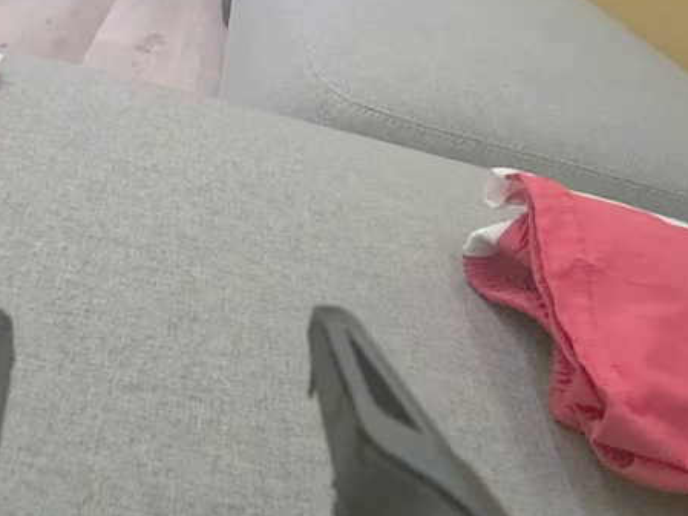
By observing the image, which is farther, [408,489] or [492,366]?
[492,366]

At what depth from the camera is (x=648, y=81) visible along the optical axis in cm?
86.2

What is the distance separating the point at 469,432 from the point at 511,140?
0.452 meters

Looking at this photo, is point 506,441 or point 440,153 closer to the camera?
point 506,441

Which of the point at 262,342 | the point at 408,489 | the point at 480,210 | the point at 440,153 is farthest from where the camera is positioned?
the point at 440,153

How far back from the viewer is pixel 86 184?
0.290 metres

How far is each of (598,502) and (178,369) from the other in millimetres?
132

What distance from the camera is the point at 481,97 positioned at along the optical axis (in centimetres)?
68.9

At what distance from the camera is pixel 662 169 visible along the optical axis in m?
0.709

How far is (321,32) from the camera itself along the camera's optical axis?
0.744 meters

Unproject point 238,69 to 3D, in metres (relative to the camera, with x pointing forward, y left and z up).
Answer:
(0.928, 0.129, 0.233)

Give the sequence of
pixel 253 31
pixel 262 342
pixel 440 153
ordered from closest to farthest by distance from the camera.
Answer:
pixel 262 342
pixel 440 153
pixel 253 31

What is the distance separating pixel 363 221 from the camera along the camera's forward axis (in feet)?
1.129

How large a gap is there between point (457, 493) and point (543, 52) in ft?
2.589

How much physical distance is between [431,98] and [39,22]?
108.2cm

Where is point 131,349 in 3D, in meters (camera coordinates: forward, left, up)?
(0.223, 0.064, -0.028)

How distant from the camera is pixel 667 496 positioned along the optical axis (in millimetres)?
261

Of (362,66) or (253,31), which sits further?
(253,31)

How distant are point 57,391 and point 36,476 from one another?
0.029 meters

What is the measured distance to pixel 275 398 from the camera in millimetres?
230

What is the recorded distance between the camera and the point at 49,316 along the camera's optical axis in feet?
0.726

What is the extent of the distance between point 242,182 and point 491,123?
0.378m

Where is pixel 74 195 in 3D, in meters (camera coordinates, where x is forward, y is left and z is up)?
(0.281, 0.104, 0.025)
